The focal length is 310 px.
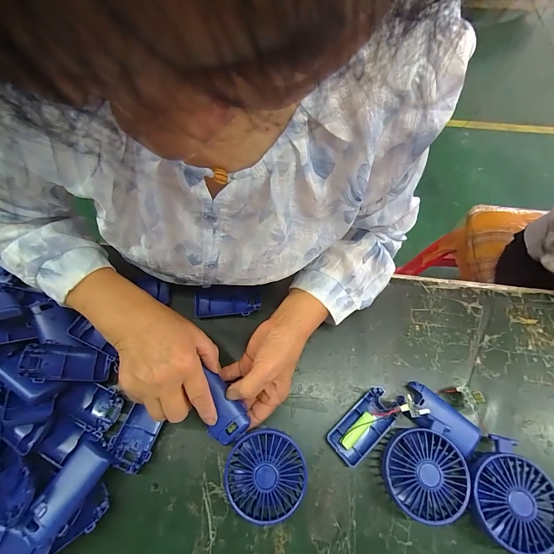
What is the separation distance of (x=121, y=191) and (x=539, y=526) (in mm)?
524

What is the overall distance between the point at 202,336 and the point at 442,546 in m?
0.349

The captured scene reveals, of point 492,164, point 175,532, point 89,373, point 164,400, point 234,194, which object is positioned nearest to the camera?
point 234,194

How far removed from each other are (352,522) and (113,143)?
0.444m

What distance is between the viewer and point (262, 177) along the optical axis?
0.261 meters

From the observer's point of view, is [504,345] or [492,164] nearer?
[504,345]

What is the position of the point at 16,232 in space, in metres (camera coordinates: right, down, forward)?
(-0.272, -0.047, 0.318)

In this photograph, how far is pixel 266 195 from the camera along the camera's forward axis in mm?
277

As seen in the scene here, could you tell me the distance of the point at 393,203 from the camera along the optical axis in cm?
34.2

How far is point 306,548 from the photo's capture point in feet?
1.091

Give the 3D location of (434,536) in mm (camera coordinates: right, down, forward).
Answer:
(173, 286, 336)

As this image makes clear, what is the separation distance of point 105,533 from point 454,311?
0.517 metres

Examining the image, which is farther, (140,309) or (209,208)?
(140,309)

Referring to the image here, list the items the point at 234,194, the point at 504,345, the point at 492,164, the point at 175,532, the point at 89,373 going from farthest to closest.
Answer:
the point at 492,164 → the point at 504,345 → the point at 89,373 → the point at 175,532 → the point at 234,194

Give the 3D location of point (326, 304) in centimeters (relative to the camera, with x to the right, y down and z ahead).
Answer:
(6.2, 3.4, 37.8)

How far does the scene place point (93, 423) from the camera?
38.0 centimetres

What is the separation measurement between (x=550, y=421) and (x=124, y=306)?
0.529m

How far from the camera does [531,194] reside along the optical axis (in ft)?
4.636

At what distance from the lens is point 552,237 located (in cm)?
44.8

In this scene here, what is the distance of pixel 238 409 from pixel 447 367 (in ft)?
0.931

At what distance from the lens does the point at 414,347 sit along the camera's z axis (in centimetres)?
42.5

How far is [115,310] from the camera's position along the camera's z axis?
314 mm

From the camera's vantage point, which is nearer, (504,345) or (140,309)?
(140,309)
